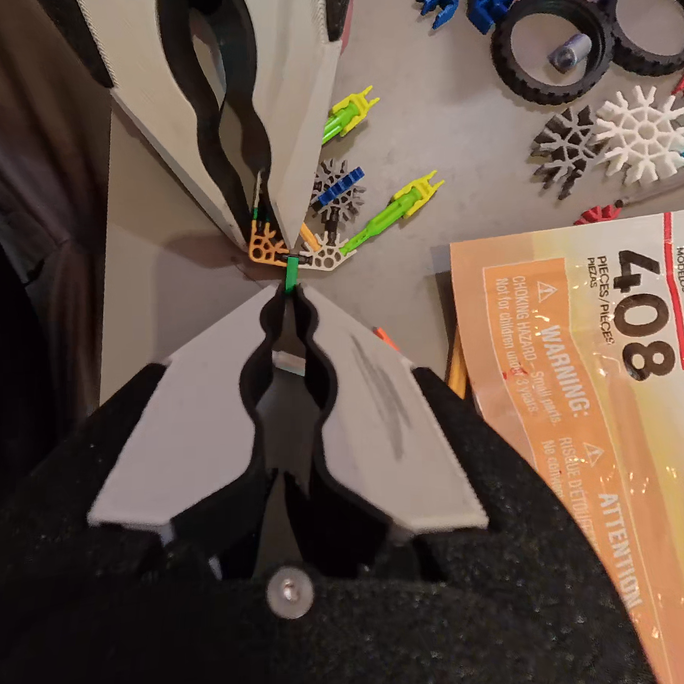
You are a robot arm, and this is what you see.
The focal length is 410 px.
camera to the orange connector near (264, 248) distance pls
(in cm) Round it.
14 cm.
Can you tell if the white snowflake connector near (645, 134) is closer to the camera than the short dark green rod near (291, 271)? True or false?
false
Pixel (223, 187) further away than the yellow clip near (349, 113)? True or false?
false
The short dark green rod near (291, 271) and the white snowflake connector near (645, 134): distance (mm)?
Approximately 149 mm.
